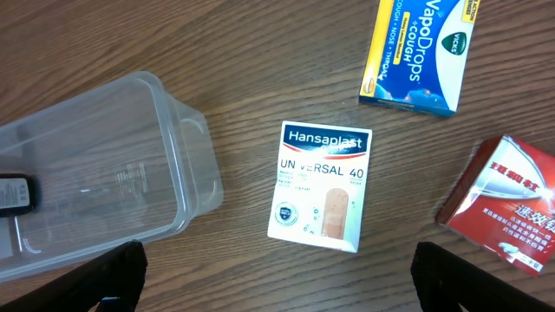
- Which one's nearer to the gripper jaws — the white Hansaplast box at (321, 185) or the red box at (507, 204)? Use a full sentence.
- When the white Hansaplast box at (321, 185) and the red box at (507, 204) are compared by distance to the fingertips, the closer is the white Hansaplast box.
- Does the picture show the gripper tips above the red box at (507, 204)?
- No.
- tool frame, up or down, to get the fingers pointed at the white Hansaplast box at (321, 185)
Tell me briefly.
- You'd move down.
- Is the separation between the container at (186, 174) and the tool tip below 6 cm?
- No
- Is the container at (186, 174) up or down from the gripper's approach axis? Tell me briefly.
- It's down.
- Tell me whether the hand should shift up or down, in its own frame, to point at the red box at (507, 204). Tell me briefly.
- It's down.
